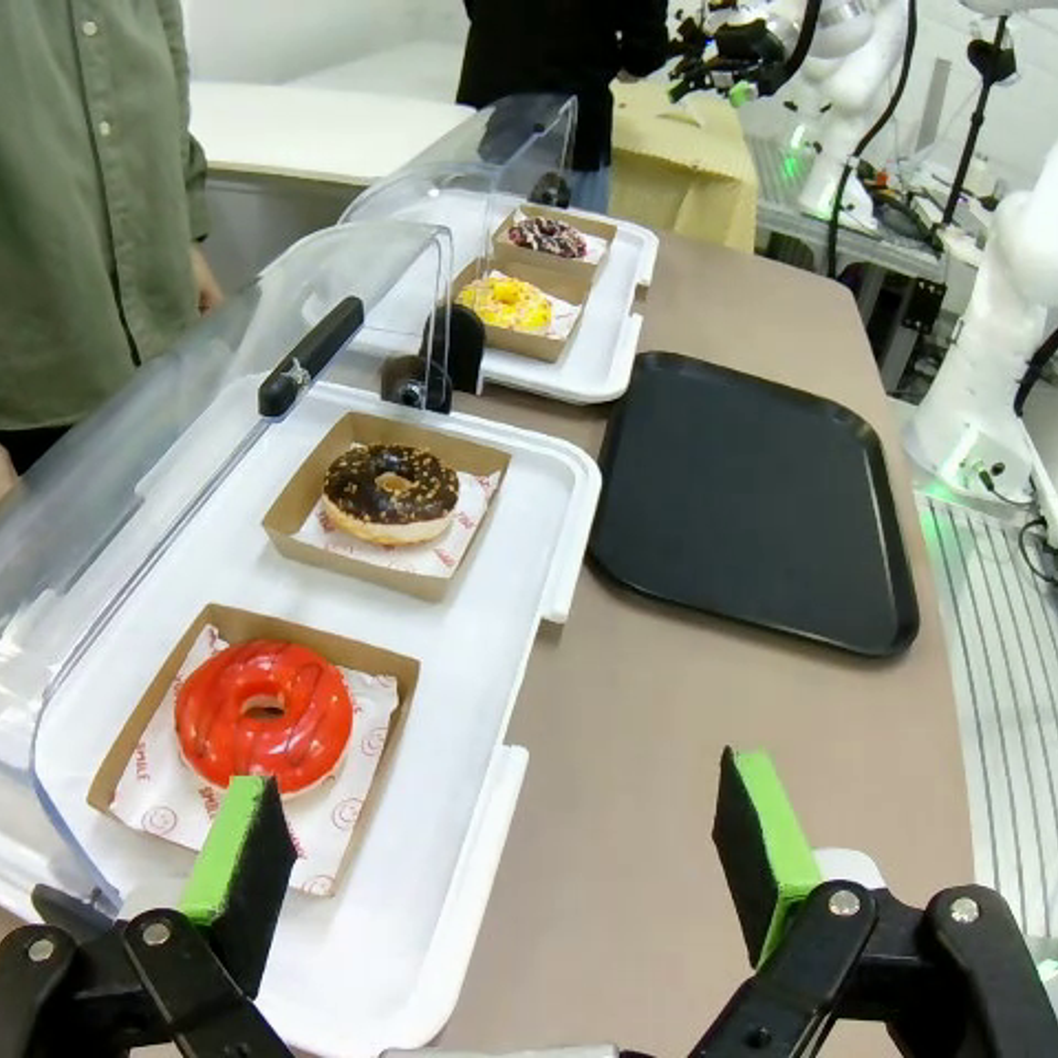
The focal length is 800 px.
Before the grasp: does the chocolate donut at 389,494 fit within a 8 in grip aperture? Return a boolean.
true
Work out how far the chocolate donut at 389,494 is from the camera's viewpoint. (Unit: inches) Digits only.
22.2
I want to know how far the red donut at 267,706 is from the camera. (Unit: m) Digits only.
0.433
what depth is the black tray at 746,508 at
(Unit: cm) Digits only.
66.1
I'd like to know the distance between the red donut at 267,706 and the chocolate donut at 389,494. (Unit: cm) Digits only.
19.2
